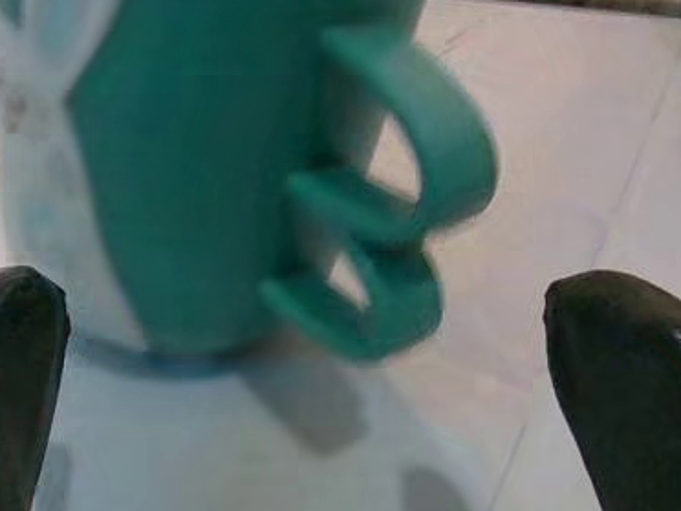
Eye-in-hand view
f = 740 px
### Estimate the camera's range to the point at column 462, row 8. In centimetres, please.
~45.6 centimetres

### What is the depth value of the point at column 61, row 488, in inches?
~5.3 inches

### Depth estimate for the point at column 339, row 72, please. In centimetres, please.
~12.4 centimetres

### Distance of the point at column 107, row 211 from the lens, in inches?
~5.2 inches

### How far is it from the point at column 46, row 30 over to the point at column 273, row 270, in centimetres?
~6.0 centimetres

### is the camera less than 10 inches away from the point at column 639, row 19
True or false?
False

